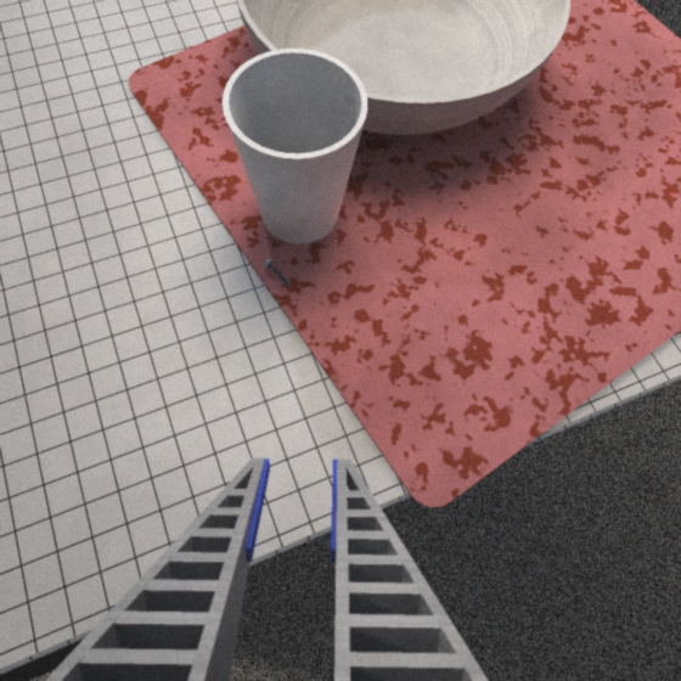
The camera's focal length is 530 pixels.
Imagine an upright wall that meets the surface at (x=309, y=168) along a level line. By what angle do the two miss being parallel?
7°
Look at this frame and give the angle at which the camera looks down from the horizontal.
68°
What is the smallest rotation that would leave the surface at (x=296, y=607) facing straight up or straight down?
0°
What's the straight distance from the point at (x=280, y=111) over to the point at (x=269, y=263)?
3.5 in
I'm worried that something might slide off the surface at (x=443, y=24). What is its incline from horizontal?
0°
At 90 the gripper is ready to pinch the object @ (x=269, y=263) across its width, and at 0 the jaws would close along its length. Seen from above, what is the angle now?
48°
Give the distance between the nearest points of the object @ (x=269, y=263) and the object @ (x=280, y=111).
0.6 in
